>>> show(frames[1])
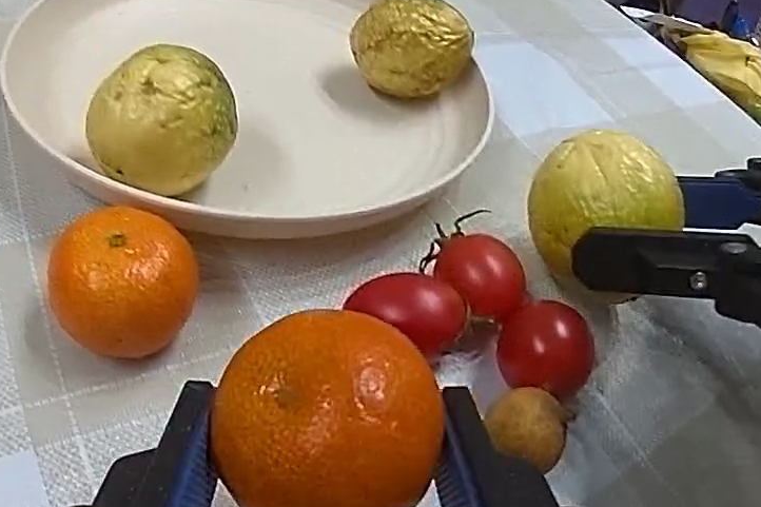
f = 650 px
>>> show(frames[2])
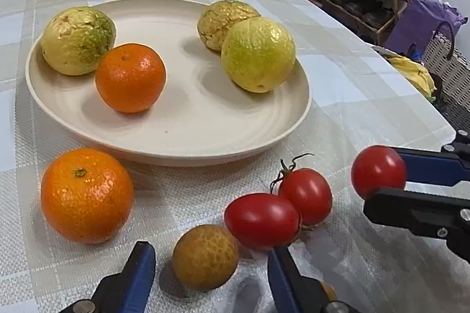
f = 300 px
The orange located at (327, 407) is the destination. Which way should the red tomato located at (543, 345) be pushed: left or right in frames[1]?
Left
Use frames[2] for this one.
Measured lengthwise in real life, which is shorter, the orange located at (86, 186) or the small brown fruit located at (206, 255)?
The small brown fruit
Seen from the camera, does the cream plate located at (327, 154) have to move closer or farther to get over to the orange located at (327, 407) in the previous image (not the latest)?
Closer
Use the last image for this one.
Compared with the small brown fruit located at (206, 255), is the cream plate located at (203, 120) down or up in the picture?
Up
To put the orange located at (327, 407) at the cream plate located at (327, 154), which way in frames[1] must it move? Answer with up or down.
Up
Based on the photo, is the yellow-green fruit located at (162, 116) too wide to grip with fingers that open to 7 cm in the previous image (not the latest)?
No
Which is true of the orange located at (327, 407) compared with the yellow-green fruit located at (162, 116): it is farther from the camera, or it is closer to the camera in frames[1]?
Closer
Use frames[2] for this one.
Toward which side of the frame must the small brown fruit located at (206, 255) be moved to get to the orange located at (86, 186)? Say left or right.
Left
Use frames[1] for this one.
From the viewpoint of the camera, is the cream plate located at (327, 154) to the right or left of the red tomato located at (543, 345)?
Left
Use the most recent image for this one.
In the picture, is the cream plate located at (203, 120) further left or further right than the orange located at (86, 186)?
Right
